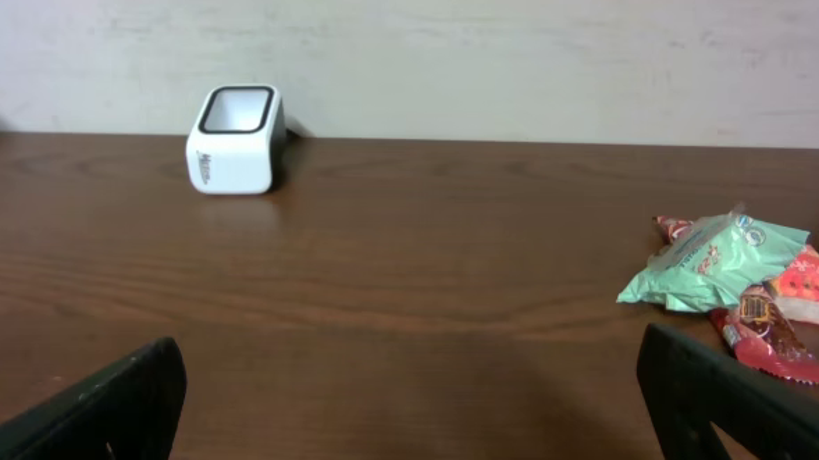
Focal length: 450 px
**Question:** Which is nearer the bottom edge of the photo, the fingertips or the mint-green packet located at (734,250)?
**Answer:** the fingertips

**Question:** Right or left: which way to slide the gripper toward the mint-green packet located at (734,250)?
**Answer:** right

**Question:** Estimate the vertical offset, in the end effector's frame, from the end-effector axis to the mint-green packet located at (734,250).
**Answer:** 3.6 in down

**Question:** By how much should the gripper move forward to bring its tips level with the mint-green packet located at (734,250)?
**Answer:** 8.3 in

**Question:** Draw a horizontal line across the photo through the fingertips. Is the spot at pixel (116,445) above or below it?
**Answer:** below

